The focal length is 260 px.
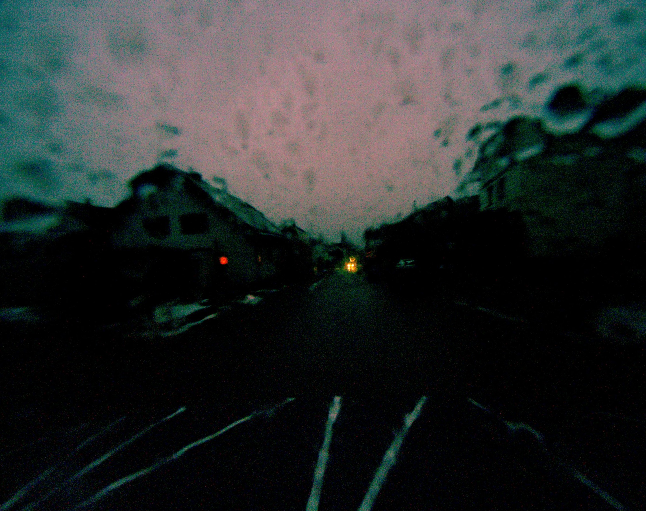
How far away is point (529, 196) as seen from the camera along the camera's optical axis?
37.6 feet

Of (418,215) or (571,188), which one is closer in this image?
(571,188)

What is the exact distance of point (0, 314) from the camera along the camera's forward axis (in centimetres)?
731

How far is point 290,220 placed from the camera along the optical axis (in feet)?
171

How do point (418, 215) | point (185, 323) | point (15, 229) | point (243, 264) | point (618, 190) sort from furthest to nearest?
point (418, 215) > point (15, 229) > point (243, 264) > point (618, 190) > point (185, 323)

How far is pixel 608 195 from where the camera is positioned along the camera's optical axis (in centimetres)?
1056

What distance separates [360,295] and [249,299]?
6.17 metres

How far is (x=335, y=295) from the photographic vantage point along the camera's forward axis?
14.5m

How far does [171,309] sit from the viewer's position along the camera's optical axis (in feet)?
23.2

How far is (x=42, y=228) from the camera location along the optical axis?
33.5 metres

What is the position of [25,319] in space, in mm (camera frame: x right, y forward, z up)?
(-7595, 6944, -1641)

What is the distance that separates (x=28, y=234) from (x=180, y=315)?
4156cm

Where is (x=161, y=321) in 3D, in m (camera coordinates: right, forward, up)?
(-3.88, 6.33, -1.60)

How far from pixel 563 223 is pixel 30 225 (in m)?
51.3

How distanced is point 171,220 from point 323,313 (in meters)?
15.0

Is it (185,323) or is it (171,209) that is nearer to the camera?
(185,323)

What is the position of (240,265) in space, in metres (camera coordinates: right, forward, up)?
(-5.84, 18.61, -0.76)

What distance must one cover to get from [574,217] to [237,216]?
18.8m

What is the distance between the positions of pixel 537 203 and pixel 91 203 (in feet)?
166

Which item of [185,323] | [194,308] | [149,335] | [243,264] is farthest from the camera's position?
[243,264]

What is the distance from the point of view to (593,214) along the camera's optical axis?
416 inches

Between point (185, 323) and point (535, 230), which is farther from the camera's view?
point (535, 230)

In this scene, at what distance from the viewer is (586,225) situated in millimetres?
10632
